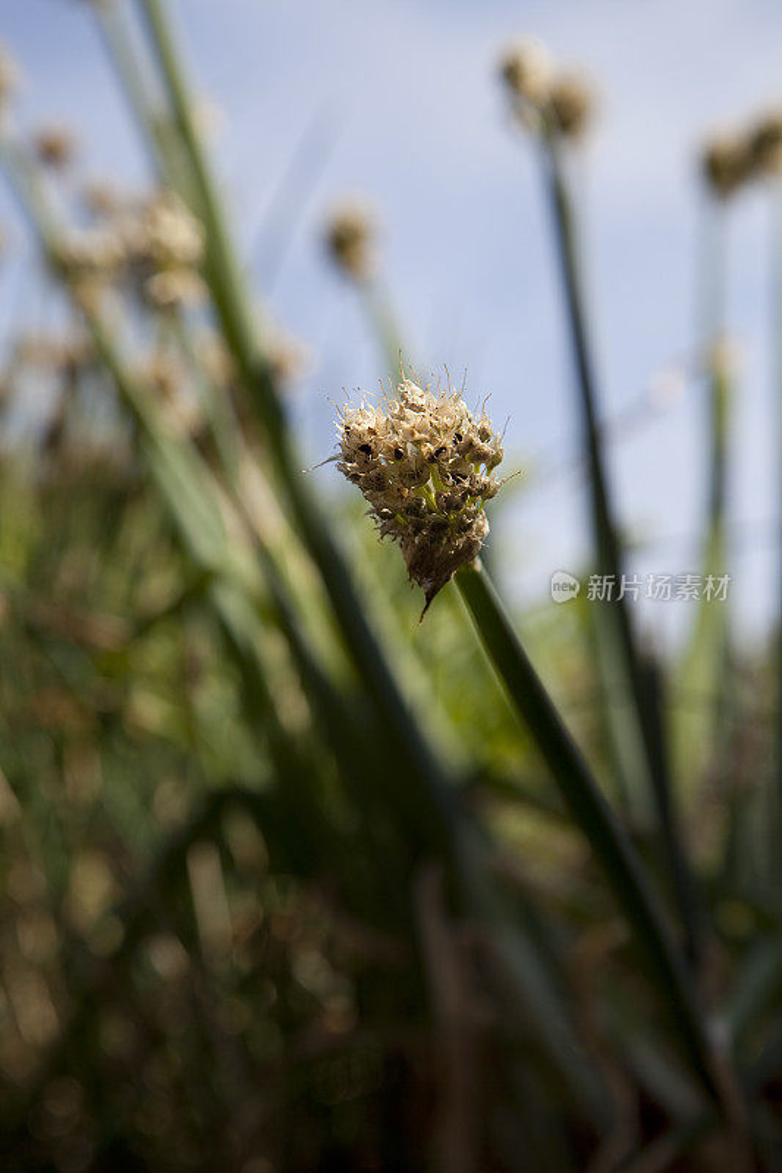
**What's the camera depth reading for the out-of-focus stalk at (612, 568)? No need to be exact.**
60 cm

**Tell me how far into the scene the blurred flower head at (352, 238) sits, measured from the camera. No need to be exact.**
83 cm

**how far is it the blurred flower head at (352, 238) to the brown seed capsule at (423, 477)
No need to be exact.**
45 cm

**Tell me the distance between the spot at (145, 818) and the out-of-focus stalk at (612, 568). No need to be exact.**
35 cm

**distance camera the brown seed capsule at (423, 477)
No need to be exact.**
41 cm

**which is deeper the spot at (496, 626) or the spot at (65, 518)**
The spot at (65, 518)

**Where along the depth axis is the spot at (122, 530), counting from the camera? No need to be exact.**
96 cm

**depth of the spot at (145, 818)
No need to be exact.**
85 cm

